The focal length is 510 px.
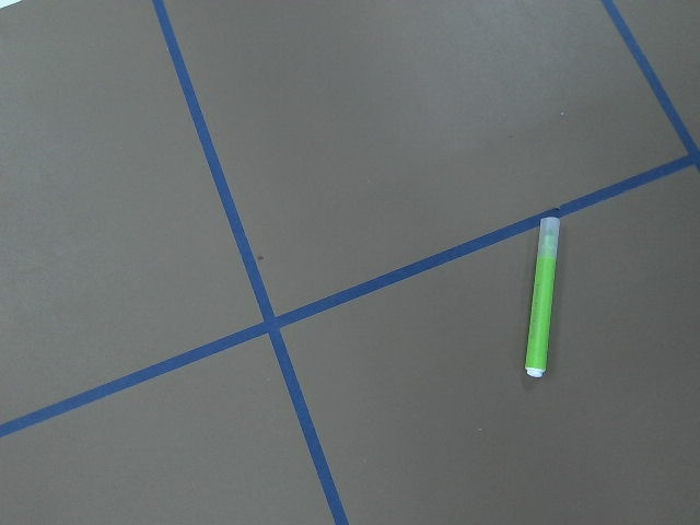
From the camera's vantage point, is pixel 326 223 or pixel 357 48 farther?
pixel 357 48

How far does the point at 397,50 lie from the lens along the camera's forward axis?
0.48 meters

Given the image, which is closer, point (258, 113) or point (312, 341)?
point (312, 341)

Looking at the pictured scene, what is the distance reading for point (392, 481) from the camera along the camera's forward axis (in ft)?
1.34

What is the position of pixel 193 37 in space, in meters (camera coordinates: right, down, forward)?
(-0.154, -0.223, 0.497)

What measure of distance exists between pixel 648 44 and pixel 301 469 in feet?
1.62

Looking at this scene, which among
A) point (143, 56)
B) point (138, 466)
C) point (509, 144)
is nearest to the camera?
point (138, 466)

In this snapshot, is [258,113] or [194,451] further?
[258,113]

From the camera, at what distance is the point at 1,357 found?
1.452 ft

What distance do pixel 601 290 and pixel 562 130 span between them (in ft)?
0.49

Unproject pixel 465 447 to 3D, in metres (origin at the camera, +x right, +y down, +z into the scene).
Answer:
(0.093, 0.148, 0.411)

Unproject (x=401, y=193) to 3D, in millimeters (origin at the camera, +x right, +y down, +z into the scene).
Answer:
(47, -64, 456)

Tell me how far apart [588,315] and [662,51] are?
0.26 meters

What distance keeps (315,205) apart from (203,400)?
0.19 m

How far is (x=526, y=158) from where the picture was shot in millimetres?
457

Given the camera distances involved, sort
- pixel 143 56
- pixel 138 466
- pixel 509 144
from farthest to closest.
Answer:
pixel 143 56 > pixel 509 144 > pixel 138 466

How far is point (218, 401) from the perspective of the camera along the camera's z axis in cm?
42.7

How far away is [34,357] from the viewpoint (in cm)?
44.1

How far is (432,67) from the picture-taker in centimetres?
47.9

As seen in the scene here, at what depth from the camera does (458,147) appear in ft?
1.52

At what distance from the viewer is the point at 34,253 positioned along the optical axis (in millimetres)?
461

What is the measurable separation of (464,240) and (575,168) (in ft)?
0.39

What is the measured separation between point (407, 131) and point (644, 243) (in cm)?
22.8
